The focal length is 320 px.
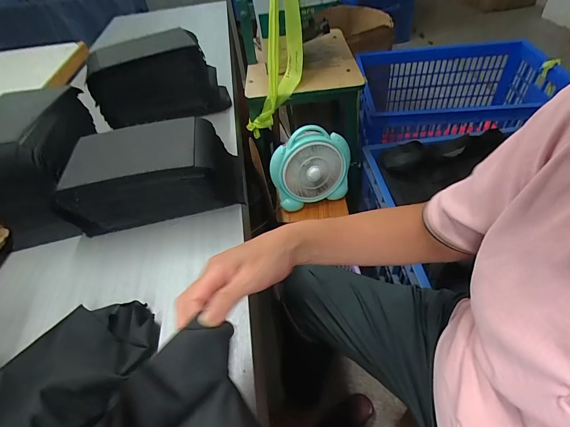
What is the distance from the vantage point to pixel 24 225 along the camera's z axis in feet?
1.90

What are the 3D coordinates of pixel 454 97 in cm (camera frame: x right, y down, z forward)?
(91.6, -62.7, 173.3)

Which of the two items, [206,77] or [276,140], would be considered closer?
[206,77]

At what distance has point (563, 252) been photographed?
0.21 metres

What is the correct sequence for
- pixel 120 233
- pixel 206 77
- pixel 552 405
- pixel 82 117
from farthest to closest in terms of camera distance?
pixel 206 77
pixel 82 117
pixel 120 233
pixel 552 405

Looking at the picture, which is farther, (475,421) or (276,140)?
(276,140)

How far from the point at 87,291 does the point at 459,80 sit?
1.87 meters

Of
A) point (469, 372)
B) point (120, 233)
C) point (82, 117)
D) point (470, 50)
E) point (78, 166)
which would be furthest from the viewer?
point (470, 50)

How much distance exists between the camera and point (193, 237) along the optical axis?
0.55m

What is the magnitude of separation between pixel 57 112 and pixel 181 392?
2.048 feet

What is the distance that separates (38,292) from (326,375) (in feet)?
2.10

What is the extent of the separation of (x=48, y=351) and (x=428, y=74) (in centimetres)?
187.7

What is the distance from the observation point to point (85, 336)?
1.397 feet

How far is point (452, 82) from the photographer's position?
1.68 meters

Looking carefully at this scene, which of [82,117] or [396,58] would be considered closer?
[82,117]

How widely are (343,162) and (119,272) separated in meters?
0.68

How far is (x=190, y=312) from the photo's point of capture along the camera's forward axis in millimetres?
295

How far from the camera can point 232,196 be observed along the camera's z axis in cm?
59.6

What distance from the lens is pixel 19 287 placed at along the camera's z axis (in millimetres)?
532

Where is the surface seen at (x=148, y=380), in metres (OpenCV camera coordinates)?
(-0.113, 0.139, 0.267)

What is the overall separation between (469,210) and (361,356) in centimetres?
34.6

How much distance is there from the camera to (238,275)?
1.031ft

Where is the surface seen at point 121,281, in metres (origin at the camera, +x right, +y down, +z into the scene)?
(-0.265, 0.111, 0.519)
